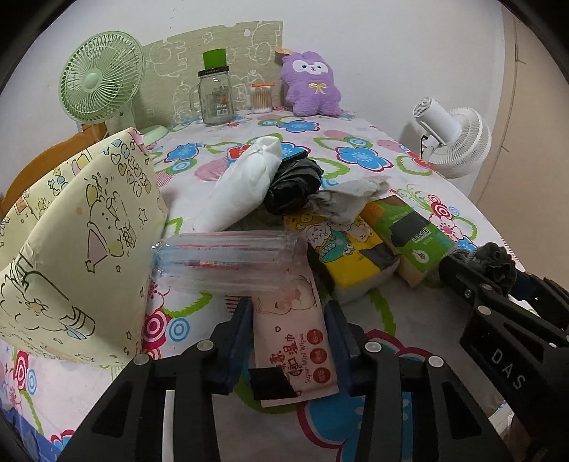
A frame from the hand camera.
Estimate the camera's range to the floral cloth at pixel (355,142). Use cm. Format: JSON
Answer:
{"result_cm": 32.1}
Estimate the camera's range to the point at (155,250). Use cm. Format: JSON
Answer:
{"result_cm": 15.7}
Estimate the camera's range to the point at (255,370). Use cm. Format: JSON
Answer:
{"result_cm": 9.8}
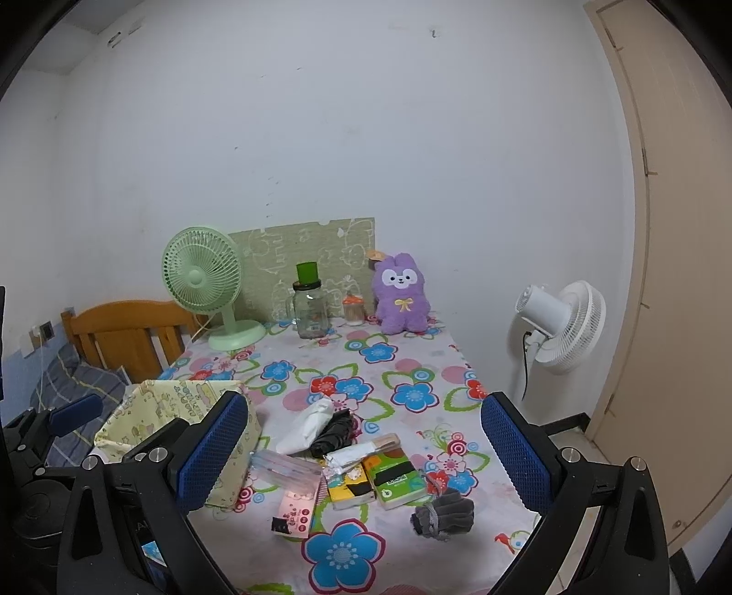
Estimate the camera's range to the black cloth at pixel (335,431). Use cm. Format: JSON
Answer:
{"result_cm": 32.8}
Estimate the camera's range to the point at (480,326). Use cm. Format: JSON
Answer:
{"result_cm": 85.7}
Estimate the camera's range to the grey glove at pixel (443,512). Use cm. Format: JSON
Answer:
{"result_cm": 21.3}
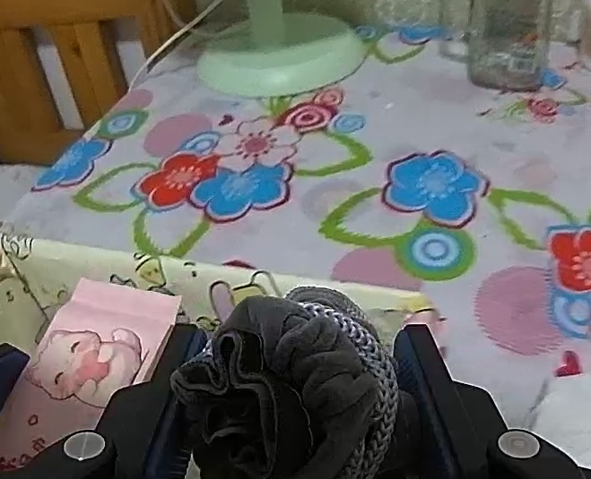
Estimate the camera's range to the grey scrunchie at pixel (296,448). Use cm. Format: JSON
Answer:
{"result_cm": 8.1}
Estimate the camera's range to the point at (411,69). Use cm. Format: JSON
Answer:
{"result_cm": 50.8}
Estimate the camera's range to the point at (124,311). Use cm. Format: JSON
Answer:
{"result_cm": 16.0}
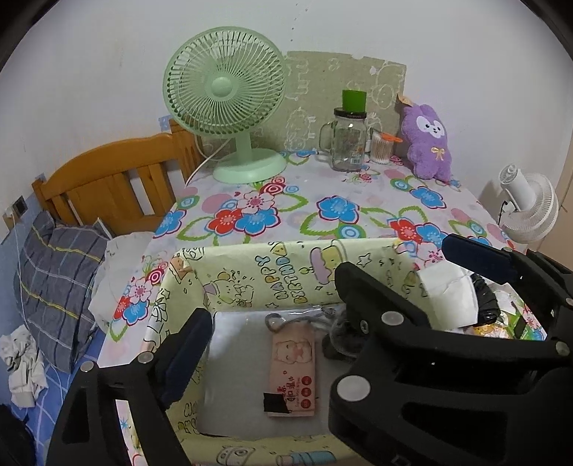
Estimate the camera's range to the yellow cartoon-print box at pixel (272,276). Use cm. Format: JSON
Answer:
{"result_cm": 19.2}
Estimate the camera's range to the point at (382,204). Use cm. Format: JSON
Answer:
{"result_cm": 39.2}
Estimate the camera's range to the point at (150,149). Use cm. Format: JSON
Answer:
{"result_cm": 55.0}
